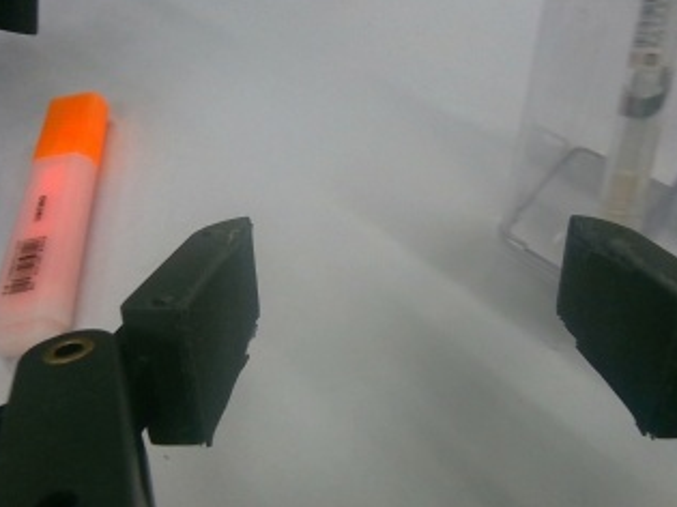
So how far away from us is the highlighter seen at [50, 220] in this picture? Tell me briefly. Answer: Roughly 18.0 cm.
Which is the more faraway one, point [231, 157] or the pen seen at [643, 99]? Tell me briefly. Answer: The more distant is point [231, 157].
From this vantage point, how far off is point [164, 44]? Tell me briefly. Answer: About 26.4 cm from the camera.
Which is further off, point [254, 39] or point [645, 379]? Tell me briefly. Answer: It's point [254, 39].
